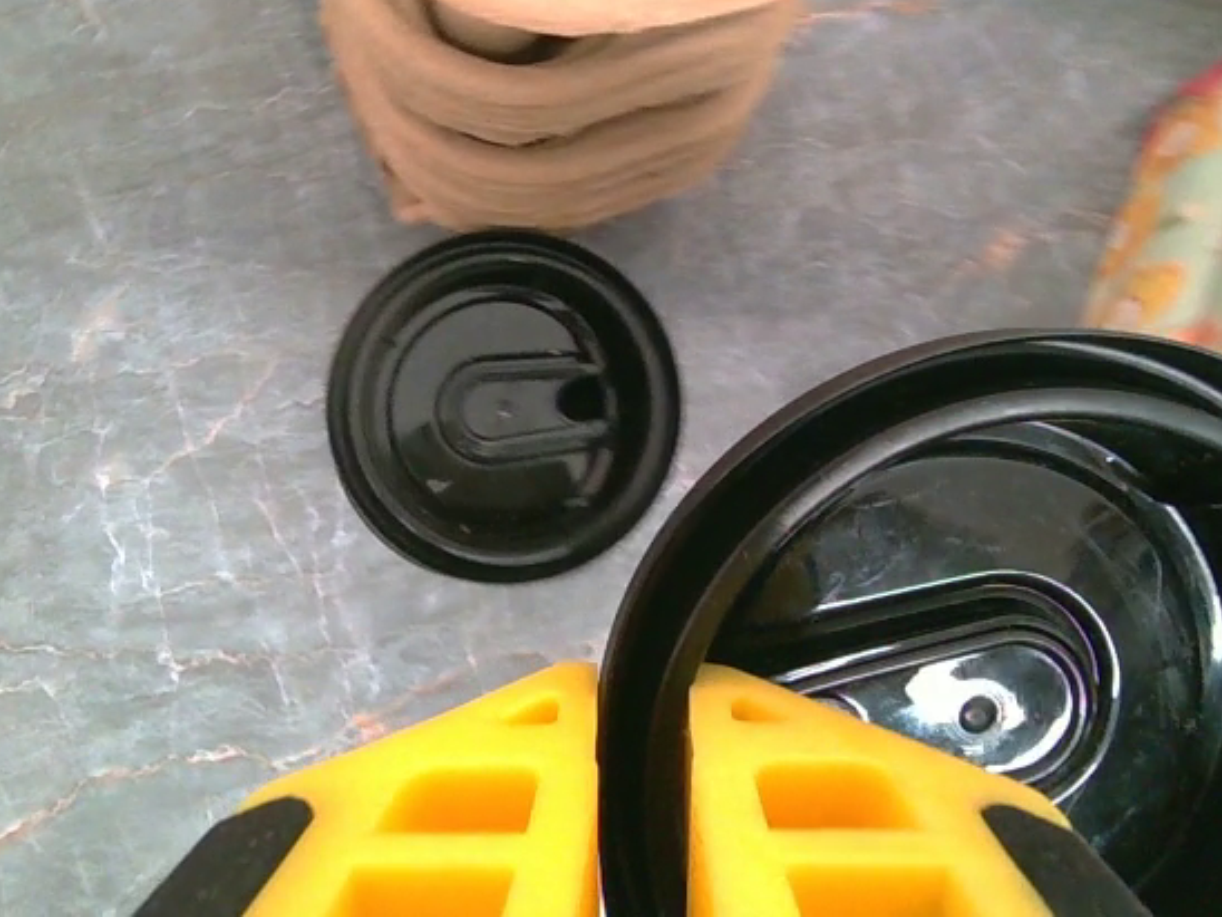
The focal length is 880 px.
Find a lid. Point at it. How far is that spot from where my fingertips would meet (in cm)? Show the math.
Where the fingertips would meet: pixel (642, 708), depth ~ 9.4 cm
Lid: pixel (505, 398), depth ~ 23.7 cm
Ahead = object depth - fingertip depth = 23.7 - 9.4 = 14.3 cm
Right of the fingertips ~ -3.5 cm
Down from the fingertips ~ -3.1 cm
Distance = sqrt(ahead**2 + right**2 + down**2) = sqrt(14.3**2 + (-3.5)**2 + (-3.1)**2) = 15.0 cm
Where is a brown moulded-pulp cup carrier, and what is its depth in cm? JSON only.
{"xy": [560, 23], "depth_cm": 15.4}
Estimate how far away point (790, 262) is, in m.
0.307
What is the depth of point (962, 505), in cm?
10.2
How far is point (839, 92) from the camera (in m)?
0.320
